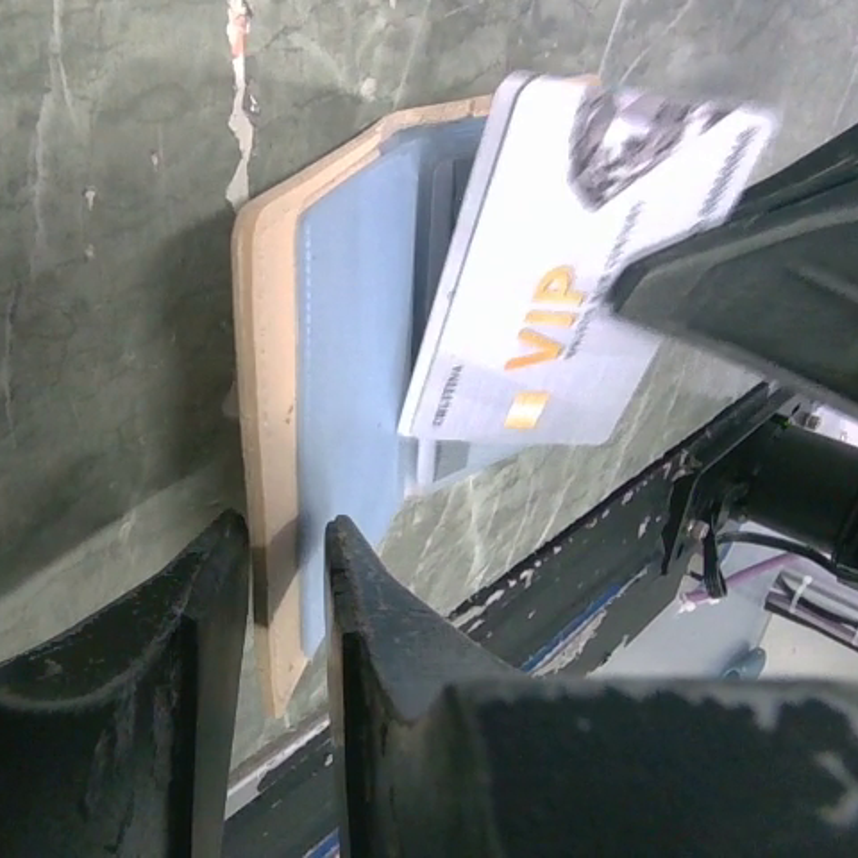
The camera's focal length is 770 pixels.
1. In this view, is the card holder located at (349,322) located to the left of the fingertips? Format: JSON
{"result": false}
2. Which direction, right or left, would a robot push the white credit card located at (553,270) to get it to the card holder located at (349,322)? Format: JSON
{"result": "left"}
